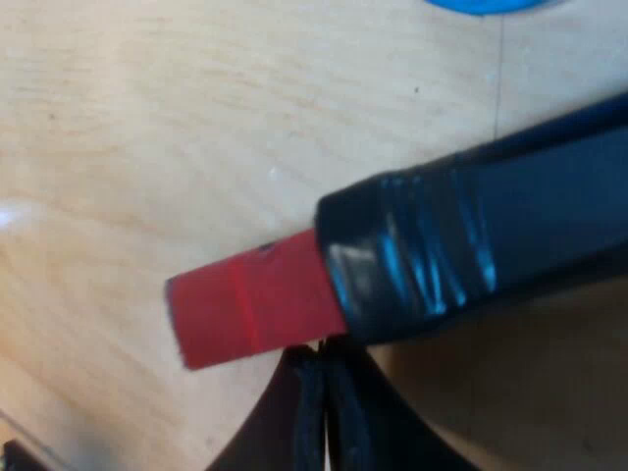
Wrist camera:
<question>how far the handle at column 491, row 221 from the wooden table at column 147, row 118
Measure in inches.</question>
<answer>about 4.7 in</answer>
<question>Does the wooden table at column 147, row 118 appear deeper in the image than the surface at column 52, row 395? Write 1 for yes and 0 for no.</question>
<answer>0</answer>
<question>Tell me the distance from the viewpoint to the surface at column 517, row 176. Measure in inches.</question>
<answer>about 3.1 in</answer>
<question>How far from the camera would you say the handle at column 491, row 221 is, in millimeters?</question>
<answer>about 79 mm</answer>
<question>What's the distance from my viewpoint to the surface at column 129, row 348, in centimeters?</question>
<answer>about 19.6 cm</answer>
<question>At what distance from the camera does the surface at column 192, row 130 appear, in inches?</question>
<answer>about 6.2 in</answer>
